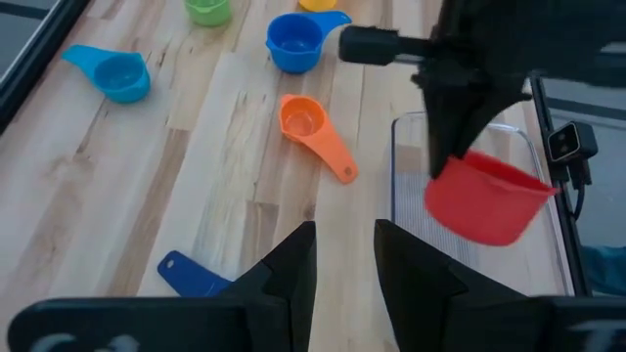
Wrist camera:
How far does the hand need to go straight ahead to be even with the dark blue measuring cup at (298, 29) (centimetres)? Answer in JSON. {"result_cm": 42.6}
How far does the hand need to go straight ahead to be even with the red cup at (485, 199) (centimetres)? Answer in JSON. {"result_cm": 10.4}
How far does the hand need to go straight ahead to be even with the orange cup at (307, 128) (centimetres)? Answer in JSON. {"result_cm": 32.1}
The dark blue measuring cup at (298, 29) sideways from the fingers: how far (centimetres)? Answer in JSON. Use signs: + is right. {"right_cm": -3.8}
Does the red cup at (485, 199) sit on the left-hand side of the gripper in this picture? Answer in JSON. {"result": false}
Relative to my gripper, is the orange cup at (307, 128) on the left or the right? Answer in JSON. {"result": "left"}
